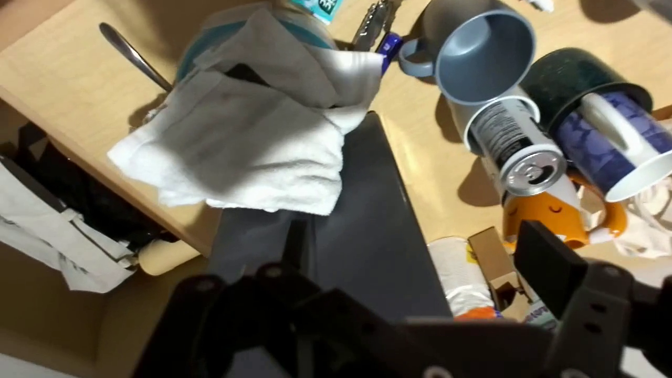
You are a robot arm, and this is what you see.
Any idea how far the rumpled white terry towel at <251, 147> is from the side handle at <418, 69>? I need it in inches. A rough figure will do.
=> They're about 7 in apart.
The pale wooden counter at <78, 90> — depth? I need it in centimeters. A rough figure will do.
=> Its depth is about 43 cm.
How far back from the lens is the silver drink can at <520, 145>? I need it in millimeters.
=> Looks like 352 mm.
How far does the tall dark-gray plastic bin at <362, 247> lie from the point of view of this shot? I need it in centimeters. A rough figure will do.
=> 32 cm from the camera.
